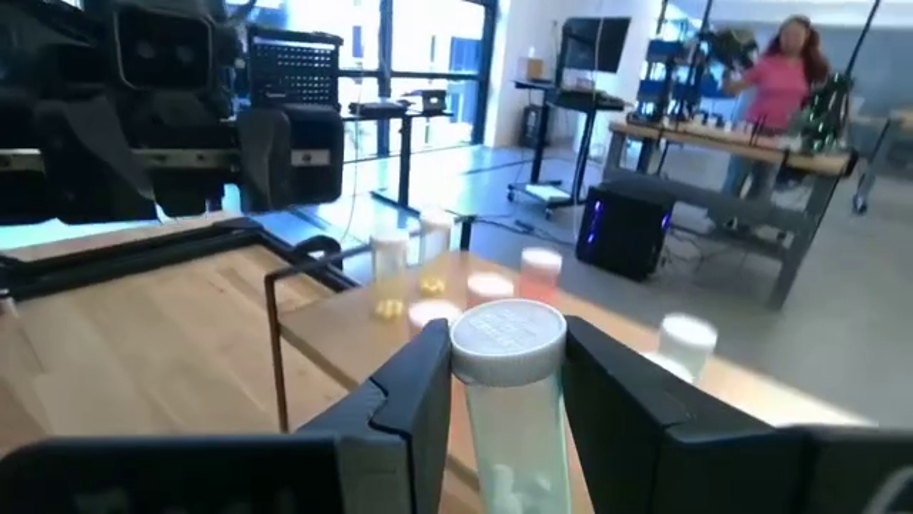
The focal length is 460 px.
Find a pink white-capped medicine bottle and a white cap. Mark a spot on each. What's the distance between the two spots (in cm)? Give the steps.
Pink white-capped medicine bottle: pixel (539, 259), depth ≈ 29.9 cm
White cap: pixel (508, 333), depth ≈ 9.8 cm
Difference in the image plane ≈ 4.1 cm
Depth difference = 29.9 - 9.8 = 20.1 cm
Total distance = √(difference in the image plane² + depth difference²) = √(4.1² + 20.1²) = 20.5 cm
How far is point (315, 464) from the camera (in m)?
0.04
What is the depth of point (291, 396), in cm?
45.5
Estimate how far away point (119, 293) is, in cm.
58.8
